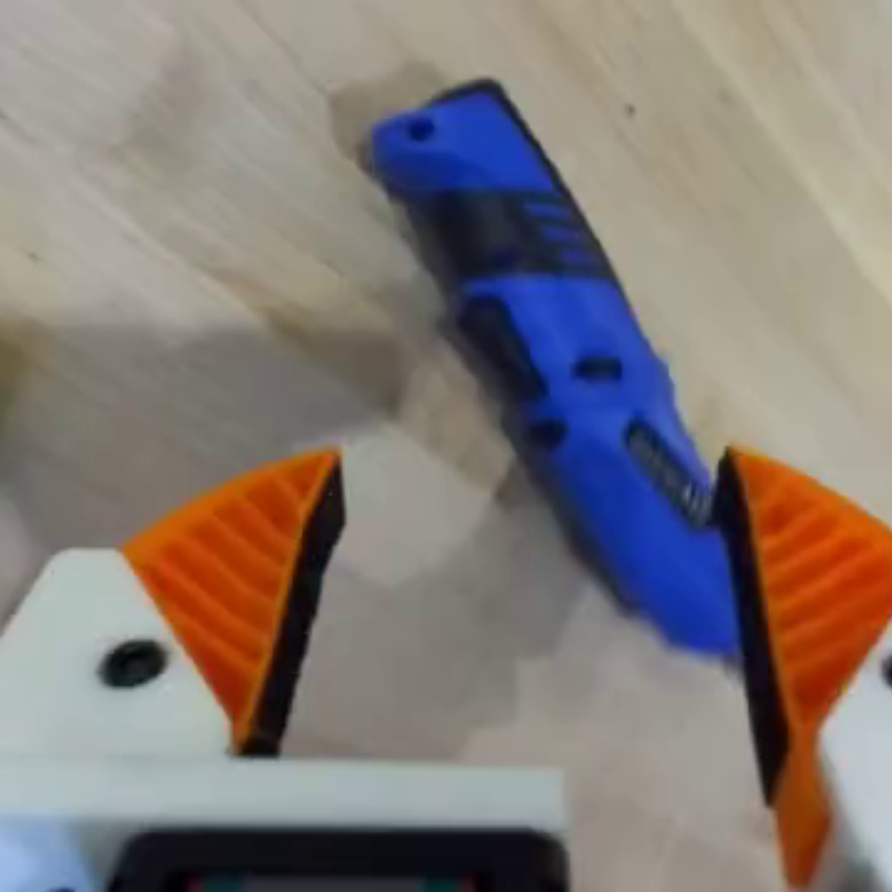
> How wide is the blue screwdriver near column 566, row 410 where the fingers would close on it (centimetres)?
4.9
